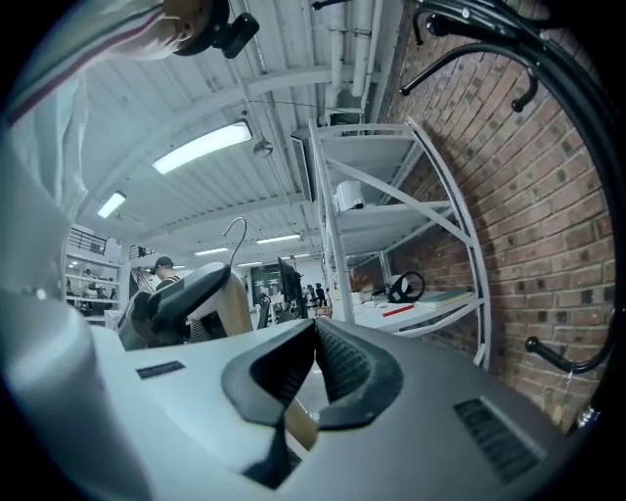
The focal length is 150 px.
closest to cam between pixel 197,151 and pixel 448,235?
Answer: pixel 448,235
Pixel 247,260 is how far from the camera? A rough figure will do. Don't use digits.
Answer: four hundred nineteen centimetres
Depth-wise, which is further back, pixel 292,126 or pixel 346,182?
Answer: pixel 292,126
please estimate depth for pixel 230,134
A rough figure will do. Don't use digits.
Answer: one hundred three centimetres
